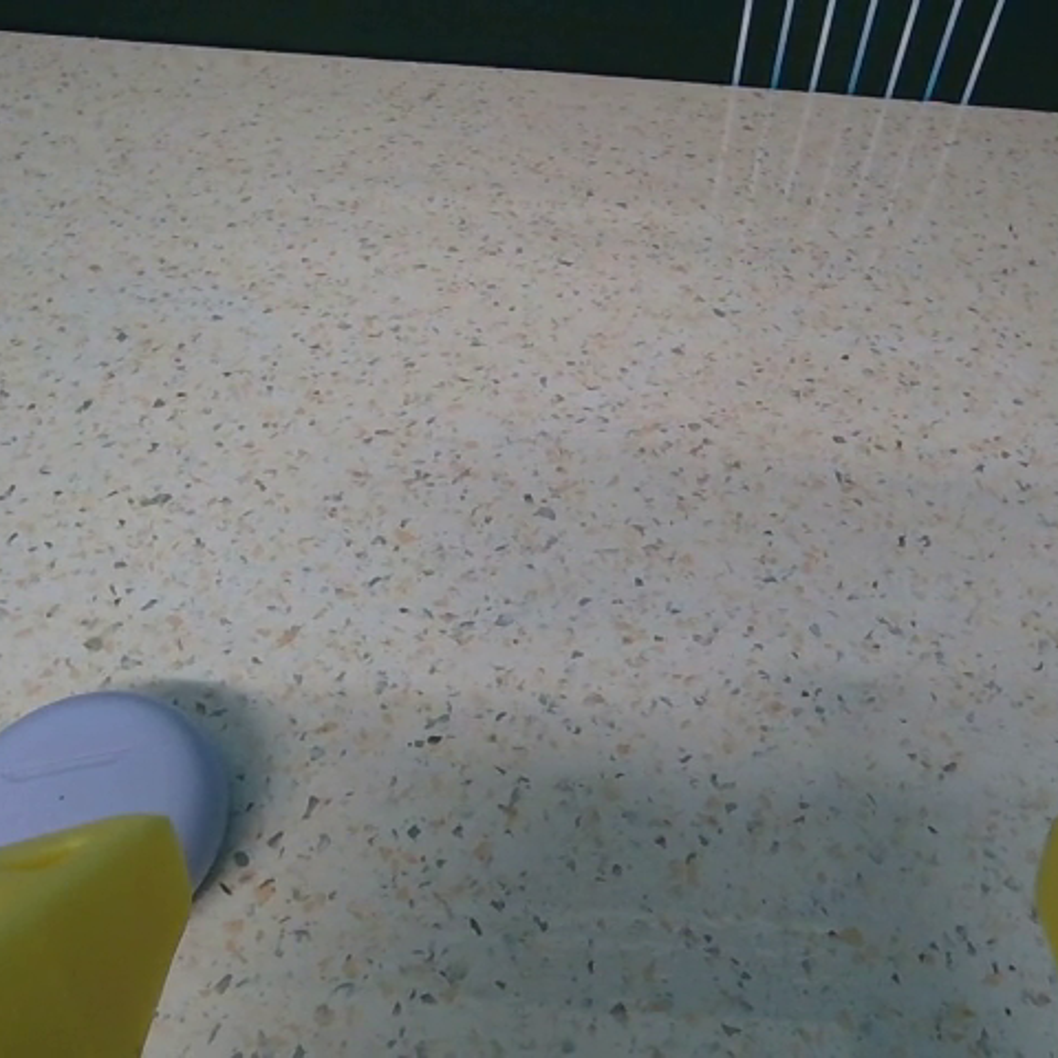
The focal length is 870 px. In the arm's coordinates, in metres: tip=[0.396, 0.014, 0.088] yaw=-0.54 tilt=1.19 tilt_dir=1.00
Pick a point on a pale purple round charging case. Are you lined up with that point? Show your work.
Pale purple round charging case: pixel (91, 759)
Going straight down, the gripper lands at: (576, 1029)
Error right in the picture: about -0.090 m
Error up in the picture: about 0.038 m
Picture right, in the arm's axes = (cos(yaw), sin(yaw)) = (cos(-0.54), sin(-0.54)) = (0.858, -0.514)
Picture up, in the arm's axes = (-sin(yaw), cos(yaw)) = (0.514, 0.858)
Move = error right * picture right + error up * picture up = -0.090 * (0.858, -0.514) + 0.038 * (0.514, 0.858) = (-0.058, 0.079) m
New position = tip + move = (0.396, 0.014) + (-0.058, 0.079) = (0.338, 0.093) m
Length of the move = sqrt((-0.058)^2 + 0.079^2) = 0.098 m
Lined up (within 0.02 m)? 0.098 >= 0.02, so no
